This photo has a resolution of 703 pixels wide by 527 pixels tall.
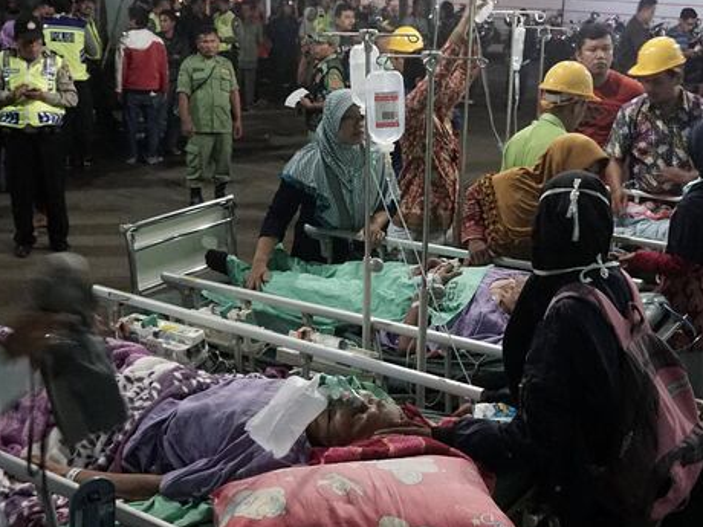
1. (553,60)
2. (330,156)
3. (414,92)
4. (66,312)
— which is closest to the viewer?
(66,312)

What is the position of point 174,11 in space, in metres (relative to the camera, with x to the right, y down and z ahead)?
(-2.72, -3.90, 14.68)

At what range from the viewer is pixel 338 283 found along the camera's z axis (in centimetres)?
483

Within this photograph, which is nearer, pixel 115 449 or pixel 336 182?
pixel 115 449

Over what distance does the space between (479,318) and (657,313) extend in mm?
880

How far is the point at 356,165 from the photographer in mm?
5122

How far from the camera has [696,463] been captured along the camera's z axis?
2.83 metres

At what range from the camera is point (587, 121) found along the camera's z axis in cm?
656

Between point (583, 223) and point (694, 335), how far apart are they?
159cm

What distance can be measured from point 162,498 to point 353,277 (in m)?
2.20

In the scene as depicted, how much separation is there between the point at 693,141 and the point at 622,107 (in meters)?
1.85

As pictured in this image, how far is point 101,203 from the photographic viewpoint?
9.50 m

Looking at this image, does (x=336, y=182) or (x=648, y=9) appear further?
(x=648, y=9)

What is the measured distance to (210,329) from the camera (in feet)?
14.1

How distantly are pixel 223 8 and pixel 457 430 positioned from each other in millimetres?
12525

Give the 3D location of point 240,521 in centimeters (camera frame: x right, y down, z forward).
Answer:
(-29, 67, 241)

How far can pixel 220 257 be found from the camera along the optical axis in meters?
5.14

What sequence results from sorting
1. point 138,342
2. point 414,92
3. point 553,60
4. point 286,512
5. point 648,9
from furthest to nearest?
point 553,60
point 648,9
point 414,92
point 138,342
point 286,512

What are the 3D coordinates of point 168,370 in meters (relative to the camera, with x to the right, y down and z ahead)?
(-0.70, 0.41, 3.58)

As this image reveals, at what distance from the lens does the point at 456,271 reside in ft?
15.5

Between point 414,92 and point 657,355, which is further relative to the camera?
point 414,92

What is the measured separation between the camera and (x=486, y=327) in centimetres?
434

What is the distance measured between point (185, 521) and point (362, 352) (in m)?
1.31
